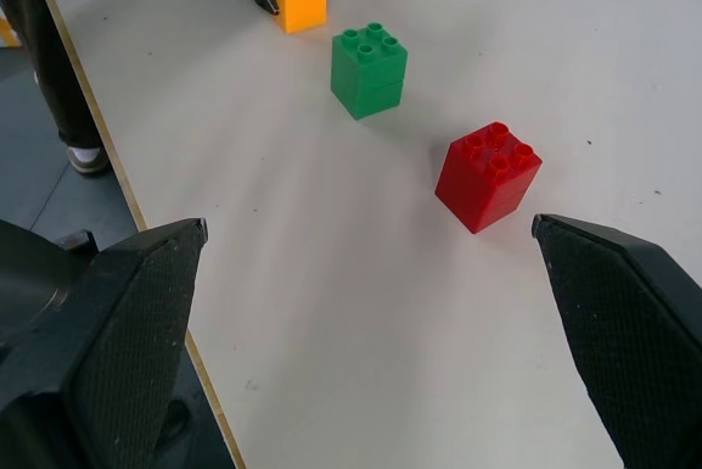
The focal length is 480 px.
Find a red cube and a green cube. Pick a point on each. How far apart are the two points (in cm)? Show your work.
Red cube: at (488, 171), depth ≈ 20.9 cm
Green cube: at (366, 55), depth ≈ 25.2 cm
Offset across the image ≈ 8.1 cm
Depth offset = 25.2 − 20.9 = 4.3 cm
Straight-line distance = √(offset across the image² + depth offset²) = √(8.1² + 4.3²) = 9.2 cm
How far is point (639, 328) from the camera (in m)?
0.07
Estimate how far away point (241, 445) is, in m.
0.17
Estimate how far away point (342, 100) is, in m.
0.28
